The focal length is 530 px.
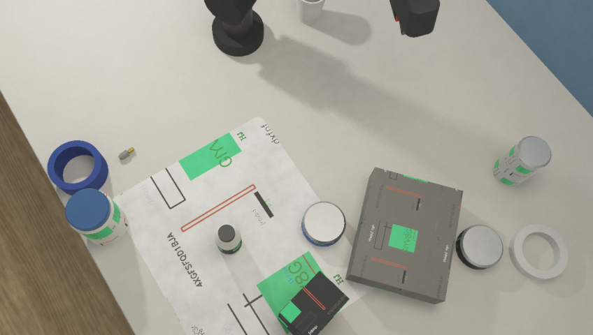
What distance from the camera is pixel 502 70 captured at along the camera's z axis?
1.192m

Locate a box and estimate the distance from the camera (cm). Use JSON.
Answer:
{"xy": [405, 236], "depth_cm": 98.3}

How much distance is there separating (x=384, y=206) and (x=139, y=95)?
0.565 meters

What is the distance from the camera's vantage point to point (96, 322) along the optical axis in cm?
164.3

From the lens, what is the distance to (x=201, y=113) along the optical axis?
1.114 metres

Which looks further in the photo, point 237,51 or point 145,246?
point 237,51

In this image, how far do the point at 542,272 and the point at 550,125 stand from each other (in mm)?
334

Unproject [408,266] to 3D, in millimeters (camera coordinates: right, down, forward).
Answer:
(204, 183, 964)

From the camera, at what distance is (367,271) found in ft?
3.141

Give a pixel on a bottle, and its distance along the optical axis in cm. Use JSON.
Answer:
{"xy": [228, 239], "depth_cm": 92.8}

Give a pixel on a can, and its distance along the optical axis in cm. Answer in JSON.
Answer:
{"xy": [522, 161], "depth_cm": 99.1}

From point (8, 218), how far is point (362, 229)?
131.5 cm

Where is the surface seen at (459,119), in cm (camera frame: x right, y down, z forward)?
(35.4, -10.4, 114.4)

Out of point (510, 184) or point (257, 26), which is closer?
point (510, 184)

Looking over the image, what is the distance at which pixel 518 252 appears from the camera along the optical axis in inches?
40.40

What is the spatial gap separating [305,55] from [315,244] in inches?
16.94

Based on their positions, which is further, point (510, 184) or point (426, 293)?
point (510, 184)

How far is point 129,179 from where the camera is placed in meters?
1.056

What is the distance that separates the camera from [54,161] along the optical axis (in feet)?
3.314

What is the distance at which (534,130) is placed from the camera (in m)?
1.146
